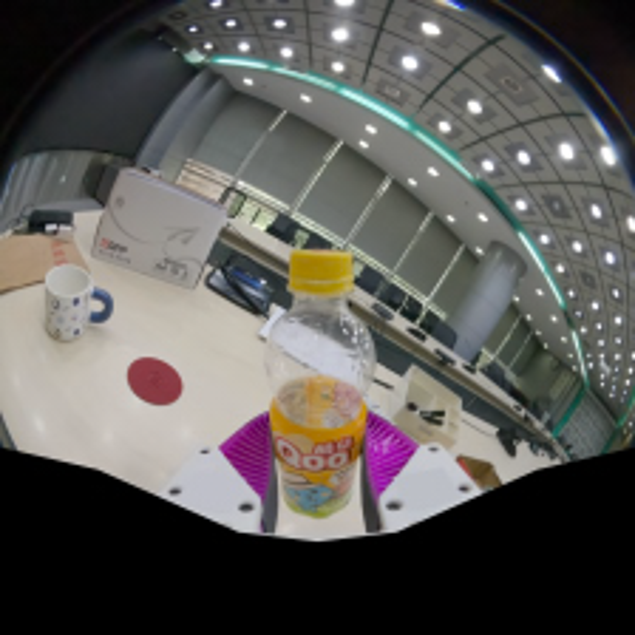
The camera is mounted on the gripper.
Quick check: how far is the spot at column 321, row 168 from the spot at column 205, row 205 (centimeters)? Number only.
495.9
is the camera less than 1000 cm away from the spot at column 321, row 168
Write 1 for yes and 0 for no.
1
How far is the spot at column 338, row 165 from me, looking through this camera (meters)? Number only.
4.550
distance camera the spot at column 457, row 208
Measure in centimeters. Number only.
395.7
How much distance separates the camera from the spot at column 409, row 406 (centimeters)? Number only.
55.3
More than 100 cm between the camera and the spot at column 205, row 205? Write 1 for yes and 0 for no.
0
